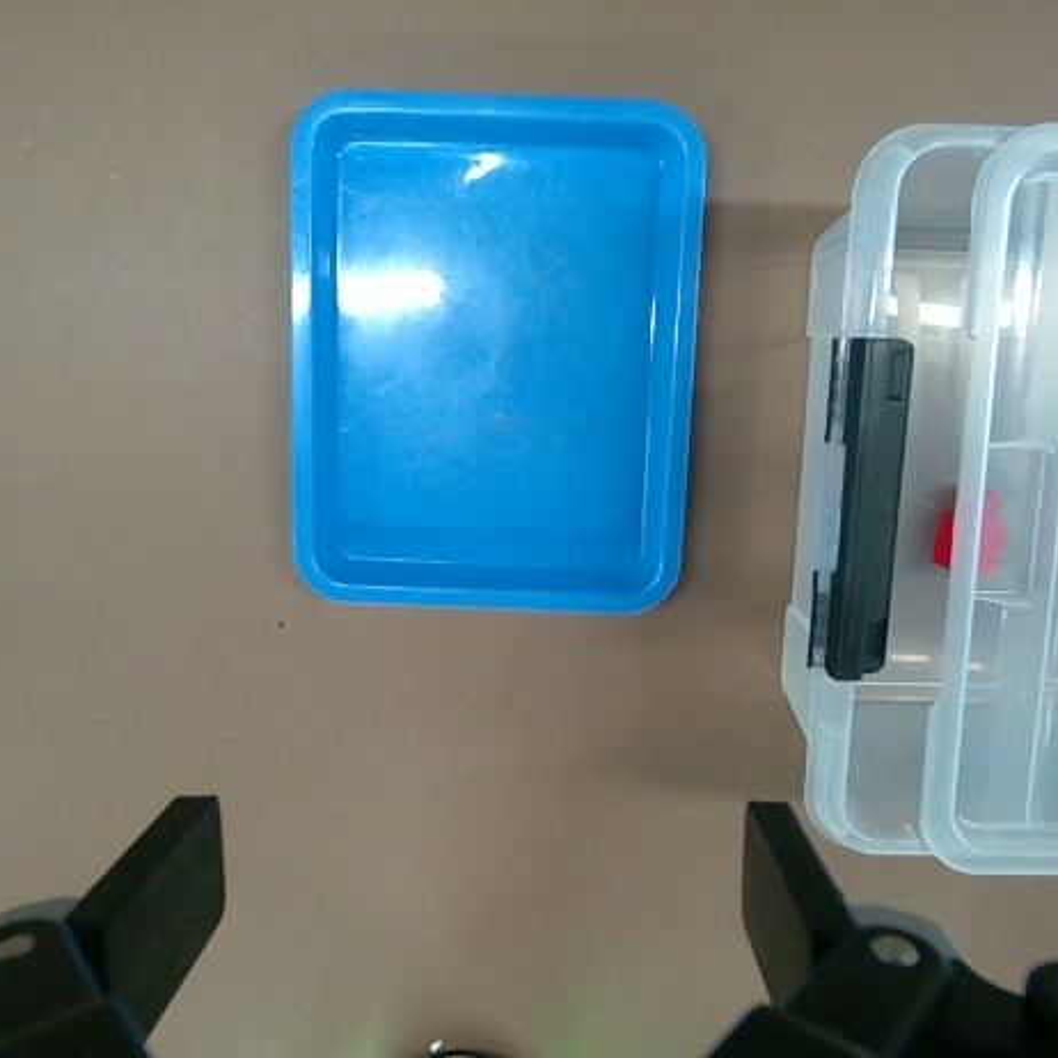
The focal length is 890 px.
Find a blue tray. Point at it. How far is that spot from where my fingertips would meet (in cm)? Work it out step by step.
Where the fingertips would meet: at (482, 853), depth ≈ 16.4 cm
Blue tray: at (498, 246), depth ≈ 59.5 cm
Forward = object depth − fingertip depth = 59.5 − 16.4 = 43.1 cm
Right of the fingertips ≈ -1.7 cm
Down from the fingertips ≈ -24.5 cm
Total distance = √(forward² + right² + down²) = √(43.1² + (-1.7)² + (-24.5)²) = 49.6 cm
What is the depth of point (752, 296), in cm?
60.2
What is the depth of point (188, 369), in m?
0.611
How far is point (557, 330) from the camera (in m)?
0.605
